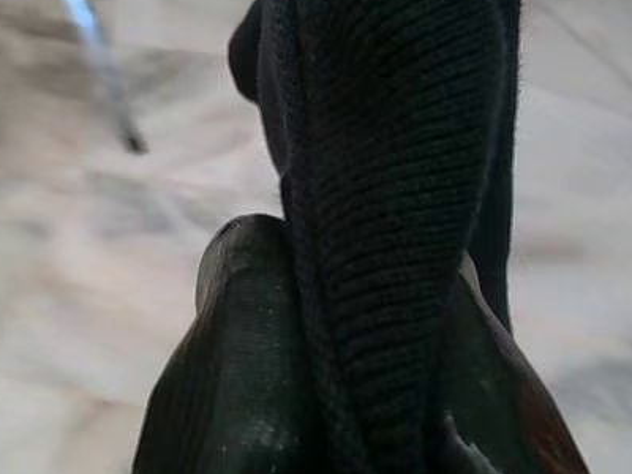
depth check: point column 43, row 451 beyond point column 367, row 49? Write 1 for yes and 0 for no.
1
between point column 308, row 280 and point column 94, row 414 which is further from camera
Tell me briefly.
My answer is point column 94, row 414.
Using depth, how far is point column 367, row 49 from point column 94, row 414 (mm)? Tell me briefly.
Around 838 millimeters.
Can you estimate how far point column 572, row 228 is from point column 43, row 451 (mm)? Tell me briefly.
The distance is about 776 millimeters.
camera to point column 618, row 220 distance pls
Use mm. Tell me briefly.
Roughly 941 millimeters.
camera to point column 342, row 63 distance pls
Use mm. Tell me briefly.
It's about 62 millimeters away.
